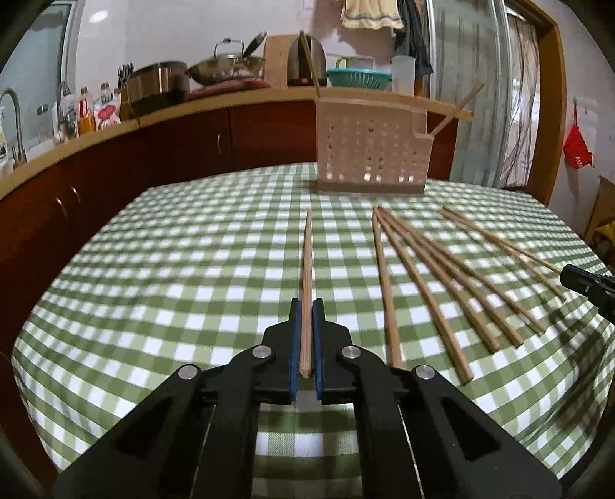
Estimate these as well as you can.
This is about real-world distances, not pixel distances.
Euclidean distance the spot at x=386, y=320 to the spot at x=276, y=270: 10.6 cm
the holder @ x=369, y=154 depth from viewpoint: 31.5 cm
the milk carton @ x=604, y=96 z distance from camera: milk carton not found
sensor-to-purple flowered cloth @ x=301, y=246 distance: not visible
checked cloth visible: yes
